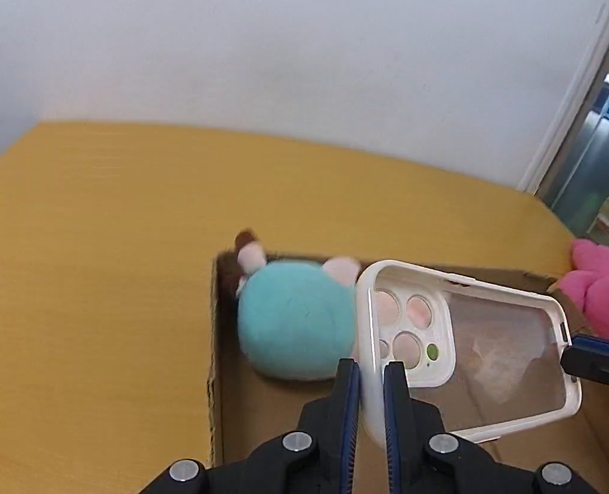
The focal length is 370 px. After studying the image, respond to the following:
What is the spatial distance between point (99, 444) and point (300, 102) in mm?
704

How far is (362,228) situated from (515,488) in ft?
1.644

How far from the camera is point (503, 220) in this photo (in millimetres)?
716

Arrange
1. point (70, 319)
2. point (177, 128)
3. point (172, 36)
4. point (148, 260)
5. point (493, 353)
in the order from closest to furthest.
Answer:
point (493, 353)
point (70, 319)
point (148, 260)
point (172, 36)
point (177, 128)

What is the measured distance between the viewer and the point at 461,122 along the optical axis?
0.793 metres

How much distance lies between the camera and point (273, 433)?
265 millimetres

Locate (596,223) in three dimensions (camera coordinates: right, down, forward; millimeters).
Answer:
(789, -82, 771)

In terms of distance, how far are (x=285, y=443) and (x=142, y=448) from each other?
22.9 centimetres

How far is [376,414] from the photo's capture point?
0.110m

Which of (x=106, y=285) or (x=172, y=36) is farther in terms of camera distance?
(x=172, y=36)

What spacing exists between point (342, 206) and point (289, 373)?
0.358 meters

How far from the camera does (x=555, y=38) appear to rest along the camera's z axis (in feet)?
2.102

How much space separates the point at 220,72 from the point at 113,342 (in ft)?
1.889

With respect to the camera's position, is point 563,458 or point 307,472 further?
point 563,458

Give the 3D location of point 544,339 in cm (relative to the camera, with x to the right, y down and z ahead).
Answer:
(14.2, 5.5, 18.0)

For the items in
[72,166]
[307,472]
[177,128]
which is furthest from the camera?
[177,128]

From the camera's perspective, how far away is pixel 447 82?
728mm

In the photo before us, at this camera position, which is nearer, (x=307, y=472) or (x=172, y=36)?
(x=307, y=472)

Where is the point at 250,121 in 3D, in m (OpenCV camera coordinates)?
(-0.123, -0.268, 0.755)

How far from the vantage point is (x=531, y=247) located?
25.54 inches

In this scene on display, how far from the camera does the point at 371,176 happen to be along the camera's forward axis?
71.2 centimetres

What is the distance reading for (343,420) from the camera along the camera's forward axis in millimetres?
90

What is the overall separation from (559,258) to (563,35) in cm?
57.9
